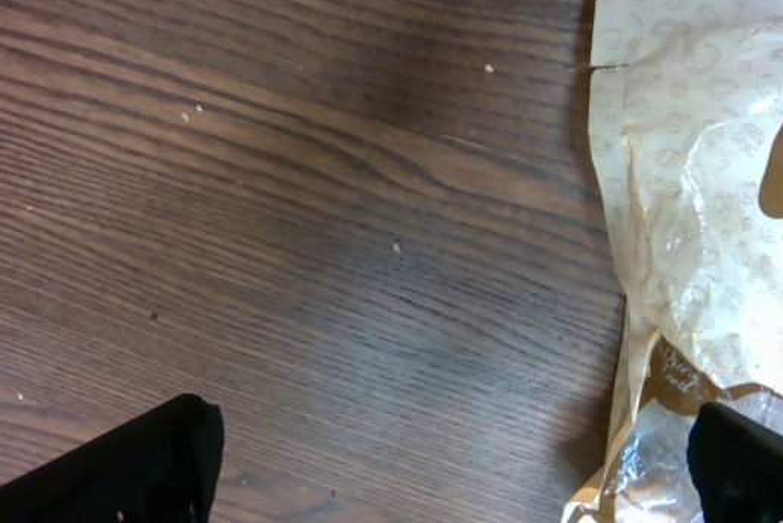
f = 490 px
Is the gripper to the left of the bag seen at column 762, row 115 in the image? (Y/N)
Y.

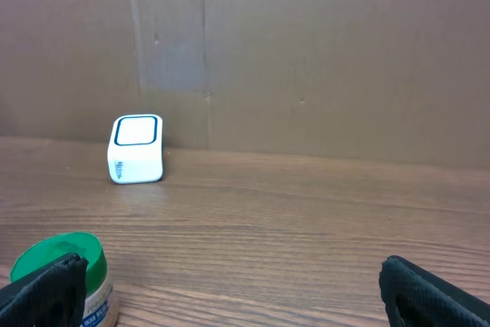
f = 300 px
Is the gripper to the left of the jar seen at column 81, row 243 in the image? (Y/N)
N.

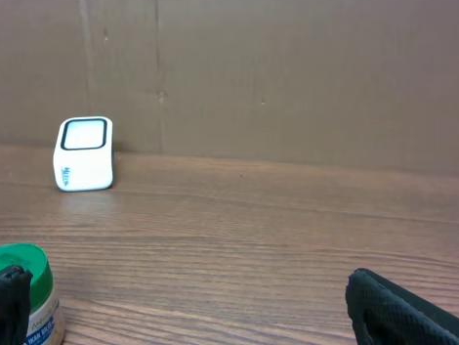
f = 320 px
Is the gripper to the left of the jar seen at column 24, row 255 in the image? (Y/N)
N.

